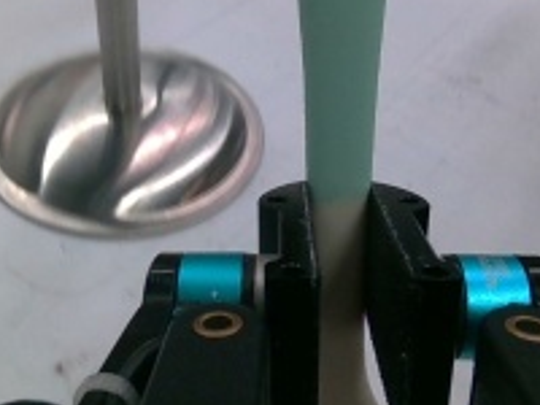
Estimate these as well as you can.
The distance between the lens and point <427, 120> is 35.8 centimetres.
In this image, the depth of point <184, 263> is roughly 8.2 centimetres.
The camera sees point <22, 314> at a depth of 24.1 centimetres.
Seen from the camera, point <500, 279> lies at a depth of 7.8 centimetres.
The camera sees point <60, 387> at a depth of 22.4 centimetres.
The camera sees point <9, 101> at a depth of 31.5 centimetres.
The distance between the camera and point <193, 230> comes out to 28.0 centimetres.
